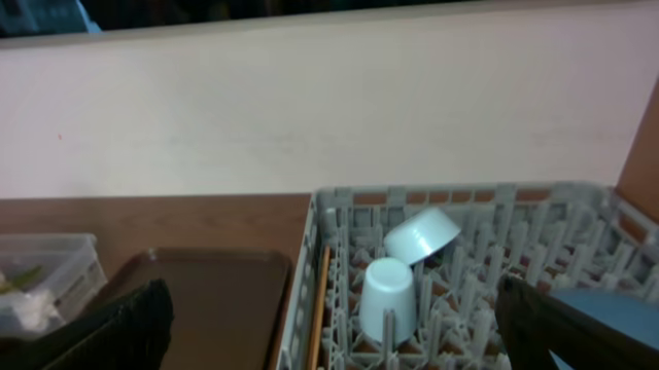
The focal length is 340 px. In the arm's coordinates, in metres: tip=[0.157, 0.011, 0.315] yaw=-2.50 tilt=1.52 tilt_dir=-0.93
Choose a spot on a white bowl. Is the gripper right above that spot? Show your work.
White bowl: at (422, 235)
Where the gripper would land: below the image
Error right in the image ≈ 0.110 m
Error up in the image ≈ 0.305 m
Image right, in the arm's axes = (cos(yaw), sin(yaw)) = (cos(-2.50), sin(-2.50)) = (-0.801, -0.598)
Image up, in the arm's axes = (-sin(yaw), cos(yaw)) = (0.598, -0.801)
Move = error right × image right + error up × image up = 0.110 × (-0.801, -0.598) + 0.305 × (0.598, -0.801) = (0.094, -0.310) m
Target = tip + move = (0.157, 0.011) + (0.094, -0.310) = (0.251, -0.299) m
Length of the move = √(0.094² + (-0.310)²) = 0.324 m
Lined up (within 0.02 m)? 0.324 ≥ 0.02, so no
